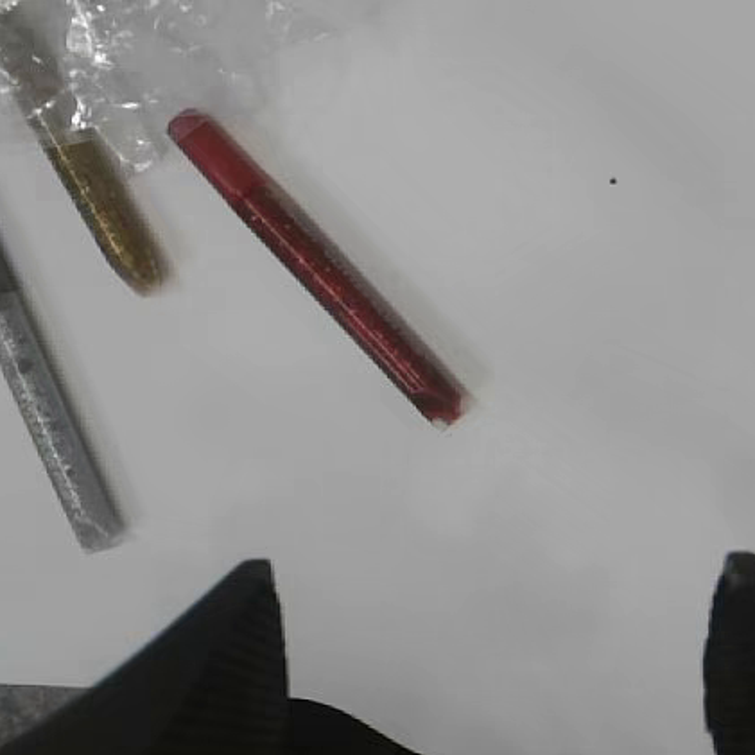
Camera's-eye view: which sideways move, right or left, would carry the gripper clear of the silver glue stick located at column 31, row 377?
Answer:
right
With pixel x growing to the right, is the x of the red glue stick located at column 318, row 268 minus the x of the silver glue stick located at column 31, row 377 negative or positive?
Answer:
positive
